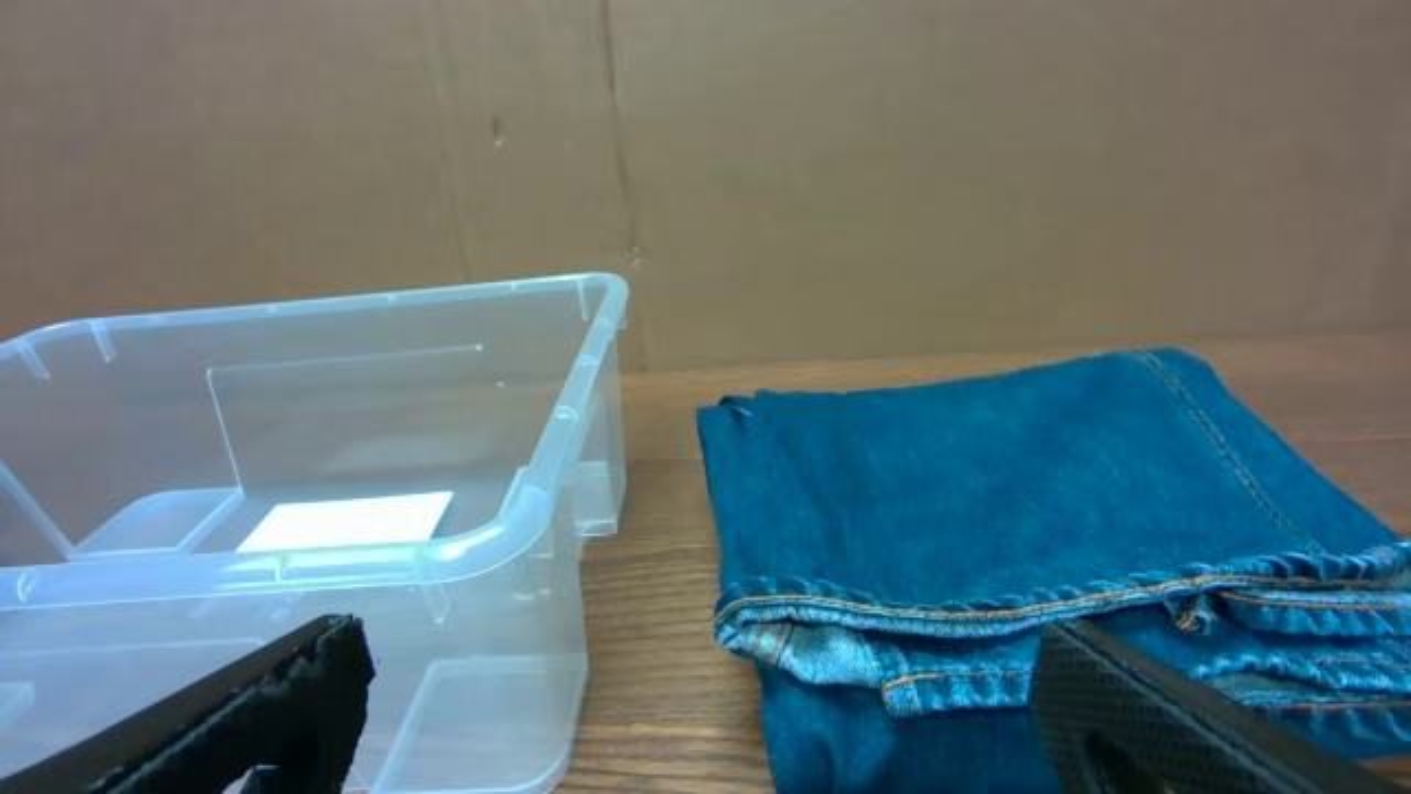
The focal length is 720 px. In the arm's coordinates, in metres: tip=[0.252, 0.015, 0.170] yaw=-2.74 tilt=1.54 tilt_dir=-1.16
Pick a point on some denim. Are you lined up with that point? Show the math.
Denim: pixel (953, 514)
Where the gripper would land, going straight down: below the picture
Offset right in the picture ≈ 0.104 m
Offset up in the picture ≈ 0.208 m
Picture right, in the arm's axes = (cos(yaw), sin(yaw)) = (cos(-2.74), sin(-2.74)) = (-0.920, -0.391)
Picture up, in the arm's axes = (-sin(yaw), cos(yaw)) = (0.391, -0.920)
Move = offset right × picture right + offset up × picture up = 0.104 × (-0.920, -0.391) + 0.208 × (0.391, -0.920) = (-0.014, -0.232) m
New position = tip + move = (0.252, 0.015) + (-0.014, -0.232) = (0.238, -0.217) m
Length of the move = √((-0.014)² + (-0.232)²) = 0.232 m
Lined up (within 0.02 m)? 0.232 ≥ 0.02, so no
